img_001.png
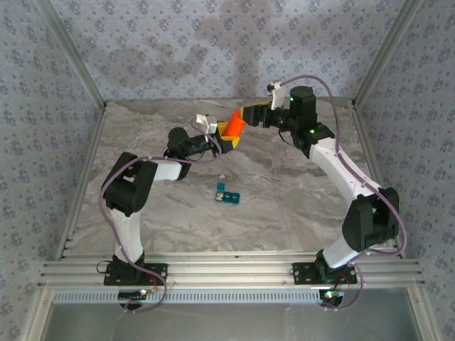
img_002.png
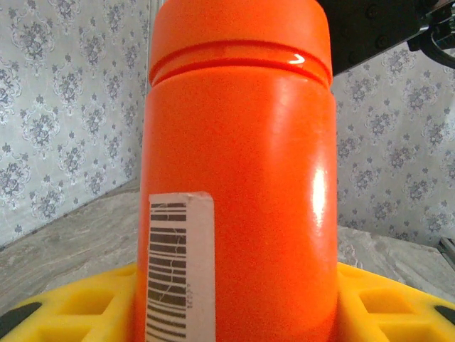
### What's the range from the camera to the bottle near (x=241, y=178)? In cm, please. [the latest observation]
5 centimeters

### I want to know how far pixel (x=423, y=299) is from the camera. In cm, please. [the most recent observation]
6 centimeters

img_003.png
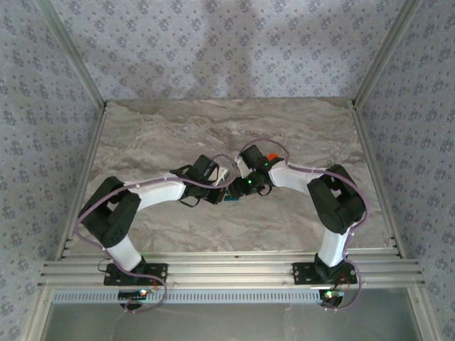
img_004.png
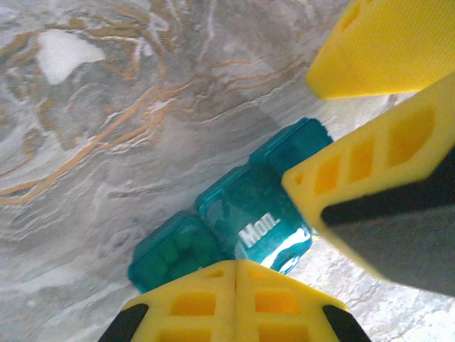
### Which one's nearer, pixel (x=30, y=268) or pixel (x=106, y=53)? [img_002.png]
pixel (x=30, y=268)

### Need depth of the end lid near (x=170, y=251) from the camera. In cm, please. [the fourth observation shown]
9 centimeters

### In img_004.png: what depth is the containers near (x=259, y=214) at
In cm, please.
9 centimeters

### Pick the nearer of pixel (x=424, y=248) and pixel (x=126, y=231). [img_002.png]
pixel (x=126, y=231)

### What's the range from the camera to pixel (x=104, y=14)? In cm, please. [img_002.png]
52 centimeters

